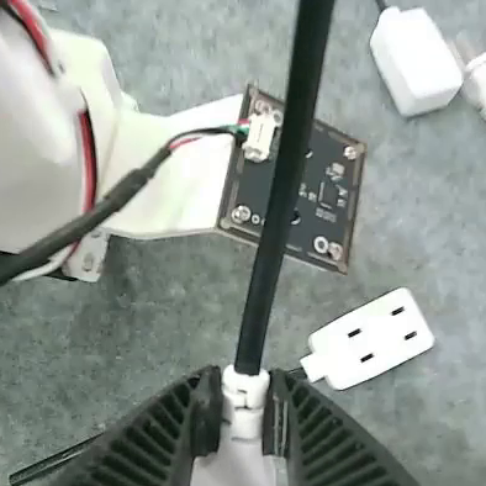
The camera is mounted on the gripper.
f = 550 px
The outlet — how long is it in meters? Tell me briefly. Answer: Looks like 0.059m.
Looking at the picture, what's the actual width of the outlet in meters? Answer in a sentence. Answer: I'd put it at 0.031m.
